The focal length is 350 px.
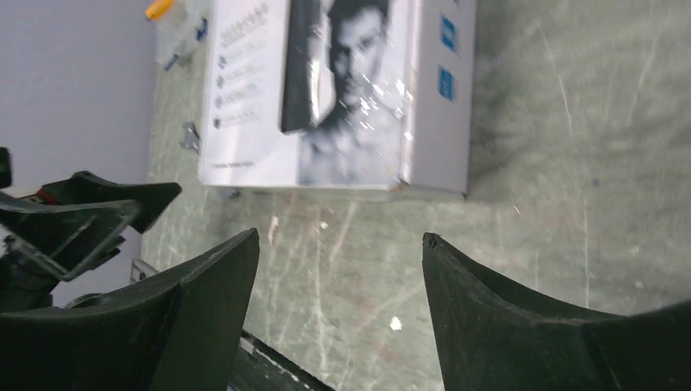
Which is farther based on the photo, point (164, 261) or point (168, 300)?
point (164, 261)

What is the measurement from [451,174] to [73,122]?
76.8 cm

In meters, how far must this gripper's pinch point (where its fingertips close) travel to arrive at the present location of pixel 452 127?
0.099

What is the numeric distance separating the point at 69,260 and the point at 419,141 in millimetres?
325

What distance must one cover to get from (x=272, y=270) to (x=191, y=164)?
0.279m

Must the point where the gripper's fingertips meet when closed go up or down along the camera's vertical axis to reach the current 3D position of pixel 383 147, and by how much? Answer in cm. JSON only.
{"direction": "up", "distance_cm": 4.4}

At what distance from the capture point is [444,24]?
0.632ft

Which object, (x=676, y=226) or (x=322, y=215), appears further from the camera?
(x=322, y=215)

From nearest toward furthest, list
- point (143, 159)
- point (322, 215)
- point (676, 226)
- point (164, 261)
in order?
point (676, 226)
point (322, 215)
point (164, 261)
point (143, 159)

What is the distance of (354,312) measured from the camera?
0.281 meters

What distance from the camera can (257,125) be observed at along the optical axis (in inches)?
11.29

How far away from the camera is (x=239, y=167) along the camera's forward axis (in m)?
0.306

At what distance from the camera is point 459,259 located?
108mm

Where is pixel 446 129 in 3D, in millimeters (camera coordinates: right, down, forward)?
(52, -36, 197)

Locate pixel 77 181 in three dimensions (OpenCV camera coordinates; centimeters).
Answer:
(-31.1, -1.4, 39.6)

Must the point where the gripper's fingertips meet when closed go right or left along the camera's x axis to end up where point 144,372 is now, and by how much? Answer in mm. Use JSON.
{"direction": "left", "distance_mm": 35}

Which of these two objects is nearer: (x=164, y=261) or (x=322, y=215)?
(x=322, y=215)

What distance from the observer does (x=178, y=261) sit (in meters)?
0.573

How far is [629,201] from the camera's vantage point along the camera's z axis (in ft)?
0.527

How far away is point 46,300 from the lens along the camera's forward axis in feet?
1.223

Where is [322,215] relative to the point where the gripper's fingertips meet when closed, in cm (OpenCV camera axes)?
(-2.1, 0.1, 16.8)

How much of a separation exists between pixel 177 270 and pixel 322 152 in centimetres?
13.9

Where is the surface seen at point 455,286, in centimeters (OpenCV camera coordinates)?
(2.9, 2.6, 9.9)

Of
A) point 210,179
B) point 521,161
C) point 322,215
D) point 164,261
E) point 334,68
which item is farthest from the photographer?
point 164,261

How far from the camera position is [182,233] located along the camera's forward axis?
1.847 ft

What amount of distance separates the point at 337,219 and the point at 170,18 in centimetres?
50.0

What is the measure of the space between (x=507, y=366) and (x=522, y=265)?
0.141 m
